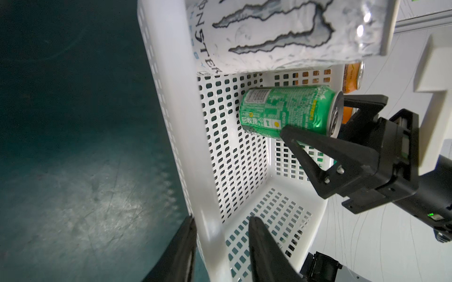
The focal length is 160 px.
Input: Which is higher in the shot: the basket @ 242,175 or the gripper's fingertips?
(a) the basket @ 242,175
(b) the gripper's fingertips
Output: (a)
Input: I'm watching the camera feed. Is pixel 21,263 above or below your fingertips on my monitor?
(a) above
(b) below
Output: (b)
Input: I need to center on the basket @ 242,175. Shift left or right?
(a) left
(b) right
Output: (b)
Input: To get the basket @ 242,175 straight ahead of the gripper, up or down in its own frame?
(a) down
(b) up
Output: (a)
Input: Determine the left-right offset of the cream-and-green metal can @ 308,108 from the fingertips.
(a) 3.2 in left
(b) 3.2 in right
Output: (b)
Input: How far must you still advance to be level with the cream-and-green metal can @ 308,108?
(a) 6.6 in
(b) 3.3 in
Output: (b)
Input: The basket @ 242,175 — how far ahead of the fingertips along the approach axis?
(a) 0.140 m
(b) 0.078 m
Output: (a)
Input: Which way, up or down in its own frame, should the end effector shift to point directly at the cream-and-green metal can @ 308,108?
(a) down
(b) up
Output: (b)
